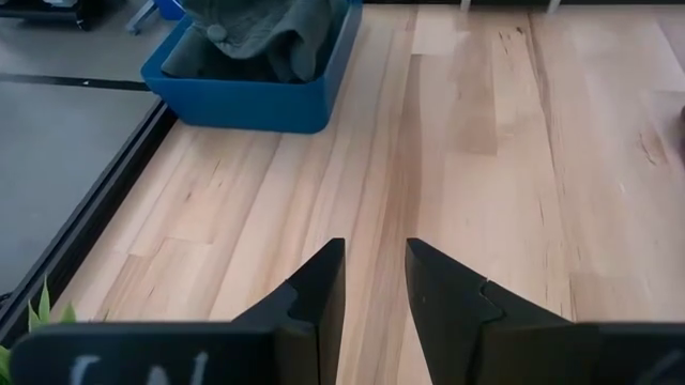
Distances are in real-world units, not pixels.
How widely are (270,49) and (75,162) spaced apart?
5.660 feet

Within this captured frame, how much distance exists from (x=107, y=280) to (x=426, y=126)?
0.317 m

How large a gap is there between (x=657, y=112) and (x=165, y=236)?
0.472 meters

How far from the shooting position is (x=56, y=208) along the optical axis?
1.442 m

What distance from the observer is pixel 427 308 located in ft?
0.271

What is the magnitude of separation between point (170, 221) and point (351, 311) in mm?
182

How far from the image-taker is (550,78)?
1.211 ft

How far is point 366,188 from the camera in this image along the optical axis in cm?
31.1

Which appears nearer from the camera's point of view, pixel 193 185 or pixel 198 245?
pixel 198 245

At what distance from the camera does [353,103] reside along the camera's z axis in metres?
0.376

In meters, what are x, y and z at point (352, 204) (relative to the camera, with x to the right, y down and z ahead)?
(0.006, 0.008, 0.303)

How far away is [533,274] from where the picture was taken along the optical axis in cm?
25.5

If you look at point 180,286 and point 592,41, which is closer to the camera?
point 180,286

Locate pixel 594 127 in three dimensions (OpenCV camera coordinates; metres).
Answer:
(0.237, -0.064, 0.326)

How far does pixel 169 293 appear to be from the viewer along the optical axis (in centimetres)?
27.2

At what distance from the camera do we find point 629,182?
0.947 ft

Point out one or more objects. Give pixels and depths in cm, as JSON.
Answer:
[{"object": "blue bin", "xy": [268, 102], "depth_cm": 32.7}]

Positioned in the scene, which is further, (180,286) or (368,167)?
(368,167)
